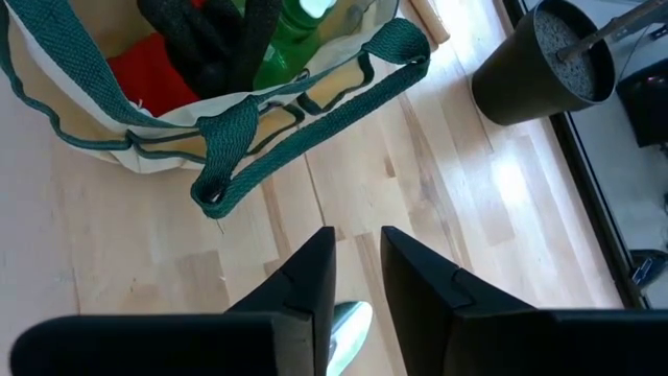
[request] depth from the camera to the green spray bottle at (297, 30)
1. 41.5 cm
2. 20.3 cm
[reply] 2
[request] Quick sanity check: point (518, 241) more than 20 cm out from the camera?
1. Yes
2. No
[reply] 1
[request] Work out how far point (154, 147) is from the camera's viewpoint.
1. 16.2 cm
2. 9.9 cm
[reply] 1
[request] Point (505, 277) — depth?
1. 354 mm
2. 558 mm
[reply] 1
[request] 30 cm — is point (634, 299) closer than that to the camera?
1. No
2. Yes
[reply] 1
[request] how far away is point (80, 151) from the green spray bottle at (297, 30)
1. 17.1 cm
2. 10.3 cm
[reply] 1
